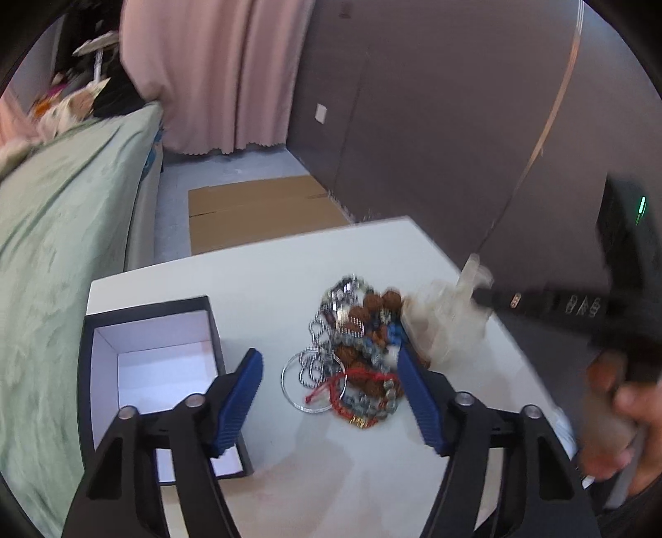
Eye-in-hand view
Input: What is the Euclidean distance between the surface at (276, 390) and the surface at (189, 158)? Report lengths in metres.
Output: 1.680
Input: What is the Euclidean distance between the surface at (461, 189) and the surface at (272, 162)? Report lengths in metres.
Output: 1.163
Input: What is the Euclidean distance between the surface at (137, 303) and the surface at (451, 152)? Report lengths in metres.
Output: 0.776
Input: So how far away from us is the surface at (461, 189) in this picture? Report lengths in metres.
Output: 0.613
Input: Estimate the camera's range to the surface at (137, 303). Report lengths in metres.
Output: 0.195
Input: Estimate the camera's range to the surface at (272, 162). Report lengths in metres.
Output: 1.397
